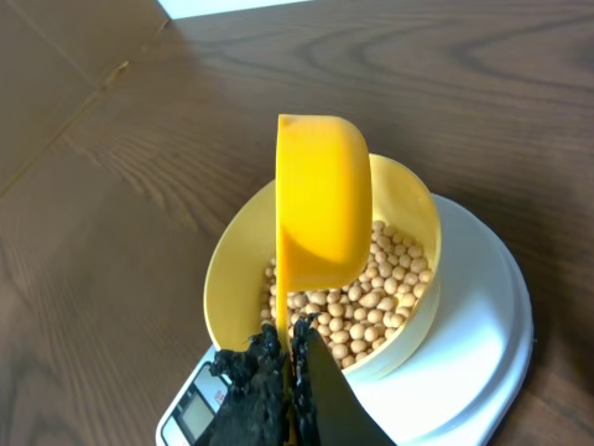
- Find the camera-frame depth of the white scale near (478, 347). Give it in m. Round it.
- The white scale near (478, 347) sits about 0.17 m away.
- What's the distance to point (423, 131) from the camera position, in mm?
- Somewhere near 312 mm.
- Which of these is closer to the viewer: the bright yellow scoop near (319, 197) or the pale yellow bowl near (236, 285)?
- The bright yellow scoop, it seems.
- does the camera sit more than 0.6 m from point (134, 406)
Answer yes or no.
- No.
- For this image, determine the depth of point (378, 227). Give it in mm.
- Depth: 226 mm.
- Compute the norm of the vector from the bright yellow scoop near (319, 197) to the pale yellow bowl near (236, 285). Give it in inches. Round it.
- 5 in or so.
